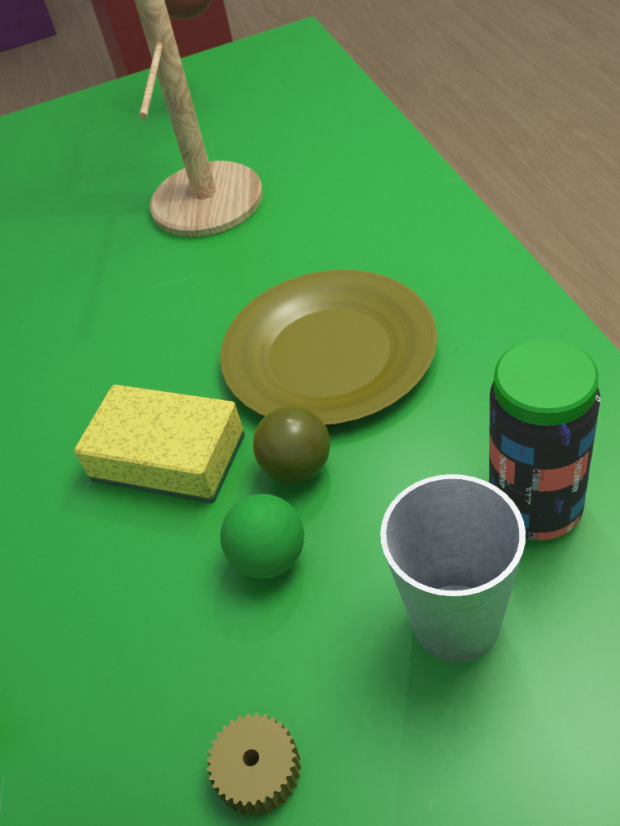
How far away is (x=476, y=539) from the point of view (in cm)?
53.0

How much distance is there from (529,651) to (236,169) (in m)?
0.588

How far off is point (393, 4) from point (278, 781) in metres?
2.437

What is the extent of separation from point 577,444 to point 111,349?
0.435m

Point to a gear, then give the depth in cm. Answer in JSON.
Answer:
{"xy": [261, 777], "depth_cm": 49.1}

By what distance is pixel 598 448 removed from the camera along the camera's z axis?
0.627 m

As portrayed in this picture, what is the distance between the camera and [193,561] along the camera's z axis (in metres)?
0.617

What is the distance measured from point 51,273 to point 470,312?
417 millimetres

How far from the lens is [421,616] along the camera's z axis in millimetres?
495

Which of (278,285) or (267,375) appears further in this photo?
(278,285)

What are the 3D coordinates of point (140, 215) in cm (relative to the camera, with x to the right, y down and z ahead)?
(-17.6, -20.6, 90.5)

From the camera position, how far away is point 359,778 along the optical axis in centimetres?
50.3

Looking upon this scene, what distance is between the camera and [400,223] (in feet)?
2.727

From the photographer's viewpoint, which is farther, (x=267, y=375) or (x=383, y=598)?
(x=267, y=375)

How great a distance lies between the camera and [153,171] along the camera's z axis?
95.7 cm

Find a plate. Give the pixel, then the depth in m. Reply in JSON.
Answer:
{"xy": [329, 345], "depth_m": 0.732}

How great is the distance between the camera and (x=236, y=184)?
2.924 feet

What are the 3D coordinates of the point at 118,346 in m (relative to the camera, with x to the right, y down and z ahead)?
(-0.172, -0.060, 0.777)

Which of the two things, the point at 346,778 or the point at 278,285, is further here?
the point at 278,285
